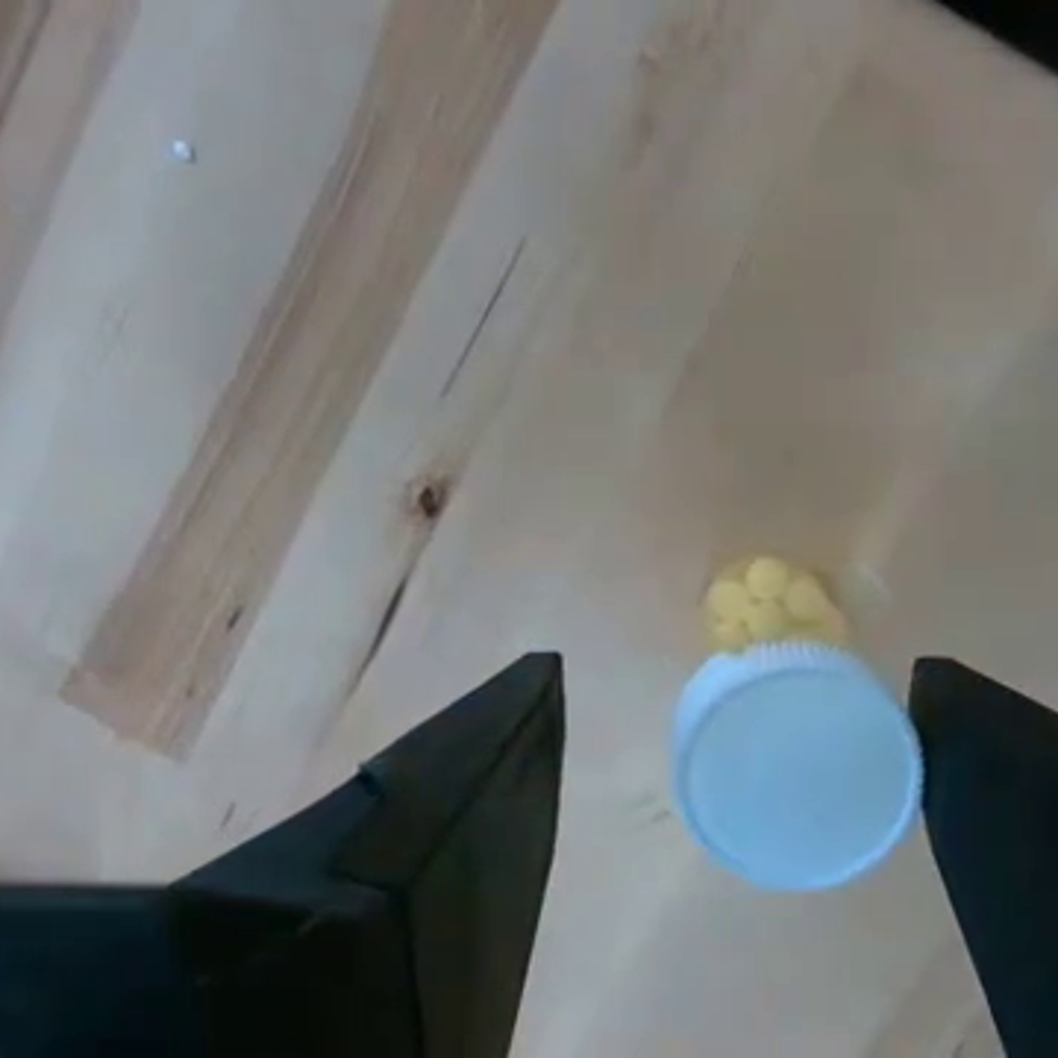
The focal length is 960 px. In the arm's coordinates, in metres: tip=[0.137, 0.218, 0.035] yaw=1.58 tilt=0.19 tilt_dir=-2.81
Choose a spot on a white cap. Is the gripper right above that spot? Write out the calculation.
White cap: at (794, 736)
Going straight down, the gripper lands at: (755, 703)
Error right in the picture: about 0.004 m
Error up in the picture: about 0.002 m
Picture right, in the arm's axes = (cos(yaw), sin(yaw)) = (cos(1.58), sin(1.58)) = (-0.009, 1.000)
Picture up, in the arm's axes = (-sin(yaw), cos(yaw)) = (-1.000, -0.009)
Move = error right * picture right + error up * picture up = 0.004 * (-0.009, 1.000) + 0.002 * (-1.000, -0.009) = (-0.002, 0.004) m
Target = tip + move = (0.137, 0.218) + (-0.002, 0.004) = (0.135, 0.222) m
Distance to move = sqrt((-0.002)^2 + 0.004^2) = 0.004 m
Lined up (within 0.02 m)? 0.004 < 0.02, so yes
